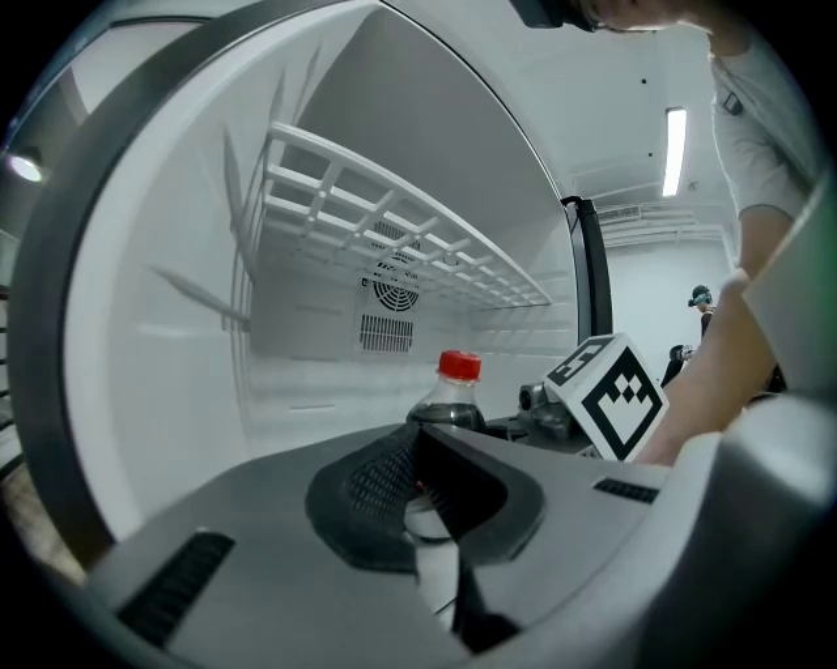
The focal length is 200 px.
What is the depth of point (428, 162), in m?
0.20
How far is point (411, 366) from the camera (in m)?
0.31
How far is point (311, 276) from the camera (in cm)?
21.1
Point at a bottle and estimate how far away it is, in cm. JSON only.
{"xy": [451, 403], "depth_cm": 15.8}
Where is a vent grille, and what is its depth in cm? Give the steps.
Pixel: (382, 335)
Endpoints: (384, 352), (387, 318)
Apparent span = √((387 - 384)² + (352 - 318)²) = 34 px
Actual span ≈ 4.9 cm
Depth = focal length × actual span / apparent span = 200 × 4.9 / 34 = 28.8 cm
